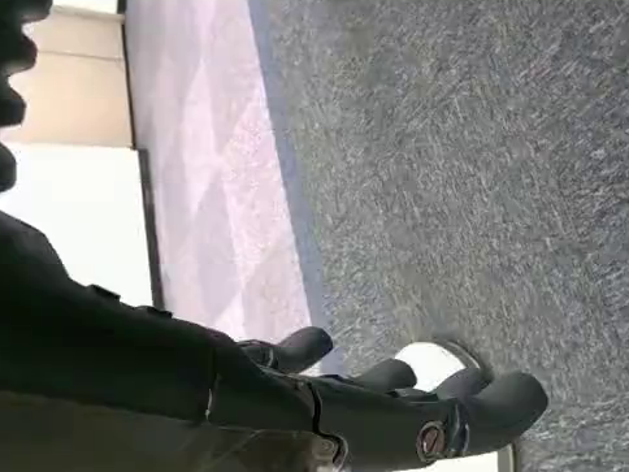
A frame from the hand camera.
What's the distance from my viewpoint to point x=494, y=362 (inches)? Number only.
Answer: 35
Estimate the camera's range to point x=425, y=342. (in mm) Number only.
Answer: 1031
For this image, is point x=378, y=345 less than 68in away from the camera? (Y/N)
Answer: Y
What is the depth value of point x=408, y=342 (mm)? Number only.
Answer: 1125
